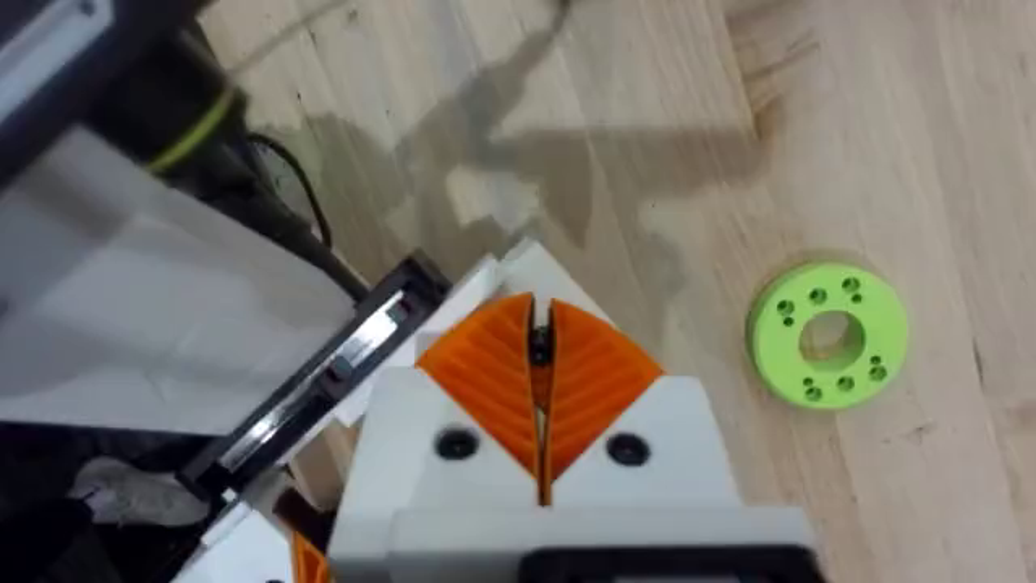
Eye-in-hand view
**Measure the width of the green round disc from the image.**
Just about 8.9 centimeters.

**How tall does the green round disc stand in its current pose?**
It's 2.1 centimeters tall.

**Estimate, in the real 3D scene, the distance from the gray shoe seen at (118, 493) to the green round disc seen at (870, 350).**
Somewhere around 151.7 centimeters.

